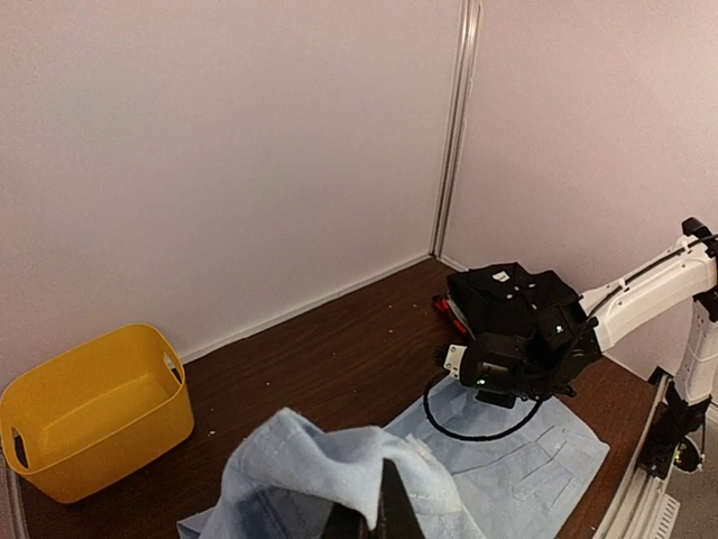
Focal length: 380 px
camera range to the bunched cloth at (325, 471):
0.08 meters
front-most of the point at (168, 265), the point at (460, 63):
the point at (168, 265)
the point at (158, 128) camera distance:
0.48 meters
